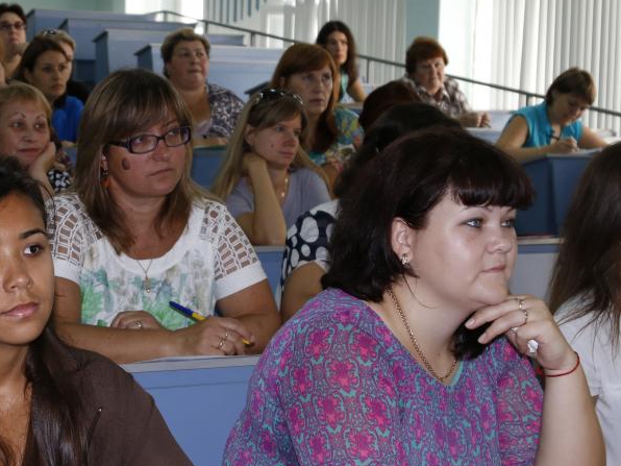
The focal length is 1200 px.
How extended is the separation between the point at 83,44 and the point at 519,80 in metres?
3.28

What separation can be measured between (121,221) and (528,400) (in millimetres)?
1125

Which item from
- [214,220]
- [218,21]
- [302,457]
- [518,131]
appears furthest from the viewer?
[218,21]

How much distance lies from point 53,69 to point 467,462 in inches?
160

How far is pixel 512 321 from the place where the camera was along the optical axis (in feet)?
5.33

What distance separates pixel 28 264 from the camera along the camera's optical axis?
1621 mm

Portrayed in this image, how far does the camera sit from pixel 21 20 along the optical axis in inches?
290

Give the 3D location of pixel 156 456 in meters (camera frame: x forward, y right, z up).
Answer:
(1.61, -0.21, -0.30)

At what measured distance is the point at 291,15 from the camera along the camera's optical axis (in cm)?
1217

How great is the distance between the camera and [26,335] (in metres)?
1.57

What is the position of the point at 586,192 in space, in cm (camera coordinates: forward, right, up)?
(239, 53, 8)

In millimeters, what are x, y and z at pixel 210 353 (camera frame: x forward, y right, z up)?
(2294, -190, -232)

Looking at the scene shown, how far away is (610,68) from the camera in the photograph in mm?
8378

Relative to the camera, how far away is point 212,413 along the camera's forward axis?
6.80ft

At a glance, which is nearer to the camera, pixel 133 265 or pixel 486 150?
pixel 486 150

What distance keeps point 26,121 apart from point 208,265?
124cm

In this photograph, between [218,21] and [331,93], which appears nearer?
[331,93]

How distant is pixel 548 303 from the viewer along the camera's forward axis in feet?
7.87

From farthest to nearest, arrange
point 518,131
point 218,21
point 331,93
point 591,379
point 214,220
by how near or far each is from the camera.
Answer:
point 218,21 → point 518,131 → point 331,93 → point 214,220 → point 591,379

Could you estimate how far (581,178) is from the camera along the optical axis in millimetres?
2447

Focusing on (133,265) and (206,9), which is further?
(206,9)

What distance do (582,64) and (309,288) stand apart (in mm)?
6220

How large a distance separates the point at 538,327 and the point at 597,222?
0.75 meters
